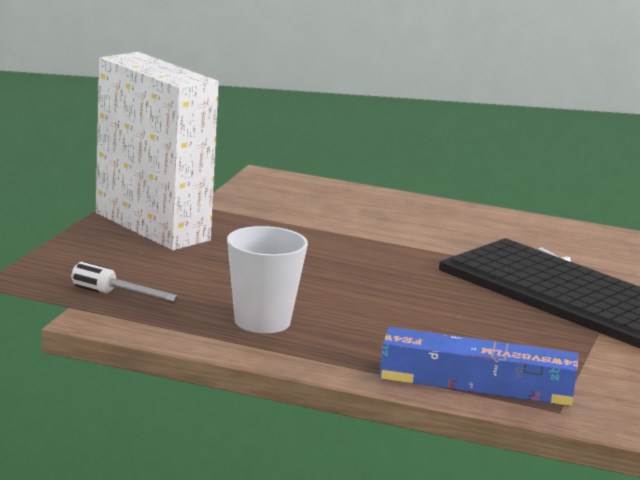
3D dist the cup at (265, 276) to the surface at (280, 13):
11.6 feet
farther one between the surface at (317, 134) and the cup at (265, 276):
the surface at (317, 134)
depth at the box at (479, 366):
5.3 feet
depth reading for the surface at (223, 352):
5.5 feet
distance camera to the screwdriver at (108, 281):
5.8 feet
